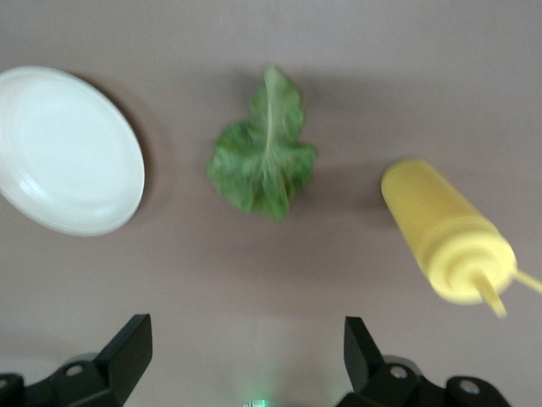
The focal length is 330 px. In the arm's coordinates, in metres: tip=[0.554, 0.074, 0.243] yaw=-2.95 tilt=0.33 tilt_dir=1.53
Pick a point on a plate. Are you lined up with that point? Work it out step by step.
Plate: at (72, 170)
Where the gripper would land: (277, 171)
Gap right in the picture ≈ -0.258 m
Gap up in the picture ≈ -0.008 m
Picture right, in the arm's axes = (cos(yaw), sin(yaw)) = (cos(-2.95), sin(-2.95)) = (-0.982, -0.190)
Picture up, in the arm's axes = (-sin(yaw), cos(yaw)) = (0.190, -0.982)
Move = gap right × picture right + gap up × picture up = -0.258 × (-0.982, -0.190) + (-0.008) × (0.190, -0.982) = (0.252, 0.057) m
New position = tip + move = (0.554, 0.074) + (0.252, 0.057) = (0.806, 0.131) m
Length of the move = √(0.252² + 0.057²) = 0.258 m
Lined up (within 0.02 m)? 0.258 ≥ 0.02, so no
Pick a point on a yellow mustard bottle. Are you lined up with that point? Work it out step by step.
Yellow mustard bottle: at (463, 256)
Where the gripper would land: (277, 171)
Gap right in the picture ≈ 0.143 m
Gap up in the picture ≈ -0.010 m
Picture right, in the arm's axes = (cos(yaw), sin(yaw)) = (cos(-2.95), sin(-2.95)) = (-0.982, -0.190)
Picture up, in the arm's axes = (-sin(yaw), cos(yaw)) = (0.190, -0.982)
Move = gap right × picture right + gap up × picture up = 0.143 × (-0.982, -0.190) + (-0.010) × (0.190, -0.982) = (-0.142, -0.017) m
New position = tip + move = (0.554, 0.074) + (-0.142, -0.017) = (0.412, 0.057) m
Length of the move = √((-0.142)² + (-0.017)²) = 0.143 m
Lined up (within 0.02 m)? 0.143 ≥ 0.02, so no
